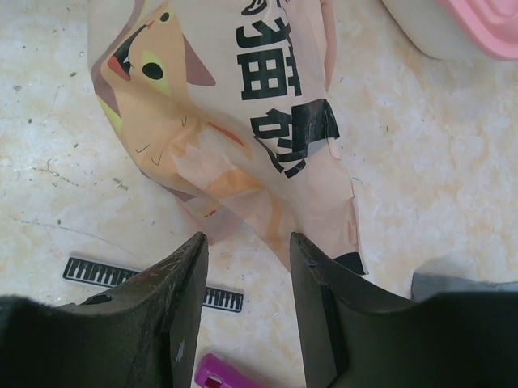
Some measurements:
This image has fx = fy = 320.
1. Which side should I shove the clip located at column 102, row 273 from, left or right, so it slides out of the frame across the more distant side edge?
left
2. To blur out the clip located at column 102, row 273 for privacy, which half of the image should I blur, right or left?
left
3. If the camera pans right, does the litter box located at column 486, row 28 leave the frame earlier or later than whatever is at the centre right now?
later
